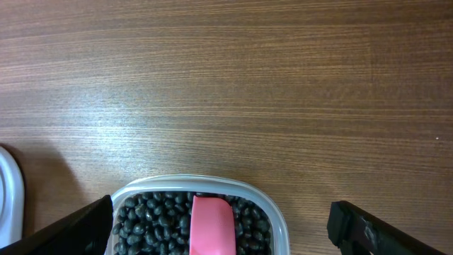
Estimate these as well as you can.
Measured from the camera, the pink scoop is 0.176 meters away.
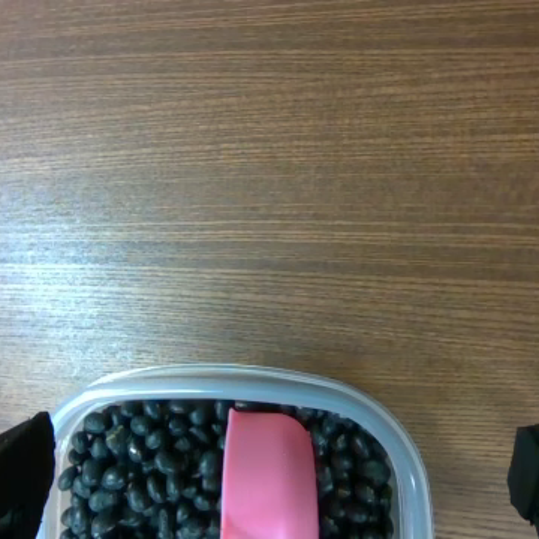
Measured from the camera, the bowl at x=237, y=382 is 0.189 meters away.
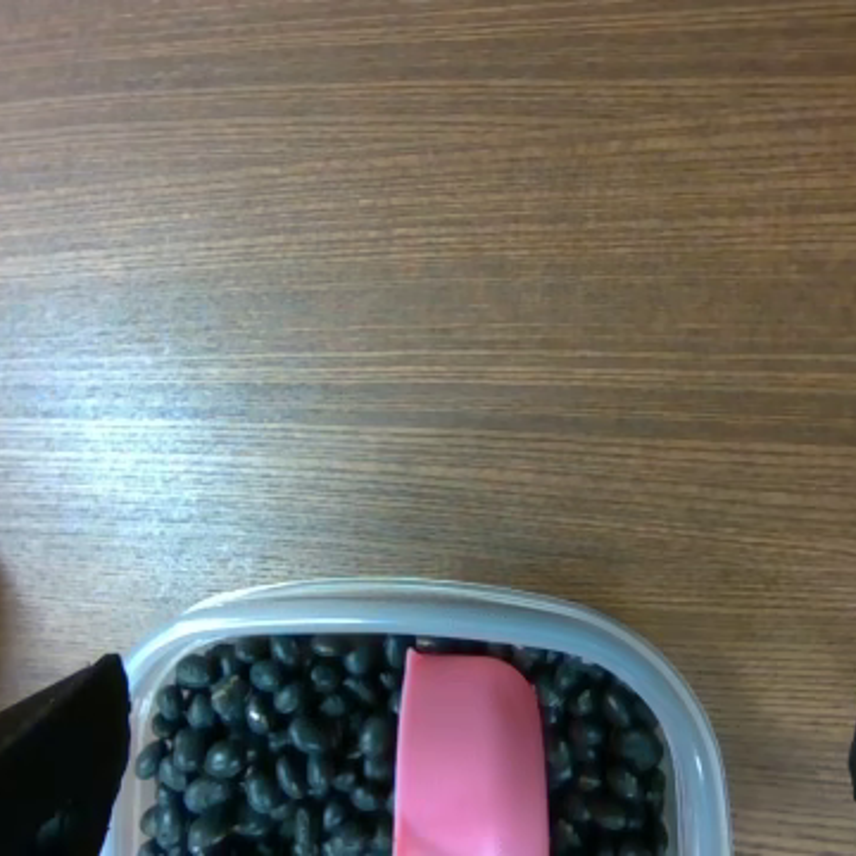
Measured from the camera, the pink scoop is 0.178 meters away.
